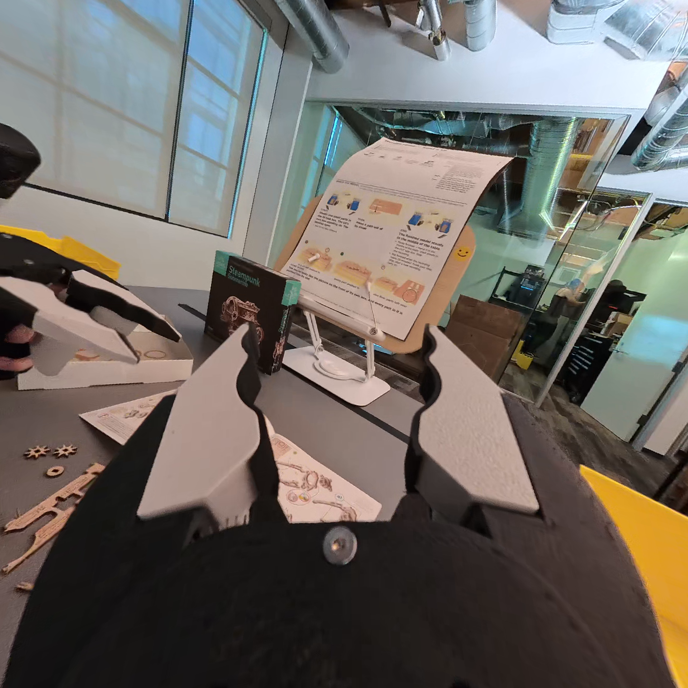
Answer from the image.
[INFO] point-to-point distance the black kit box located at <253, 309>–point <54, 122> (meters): 2.8
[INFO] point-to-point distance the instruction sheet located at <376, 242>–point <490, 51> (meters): 3.0
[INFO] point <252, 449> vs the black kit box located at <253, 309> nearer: point <252, 449>
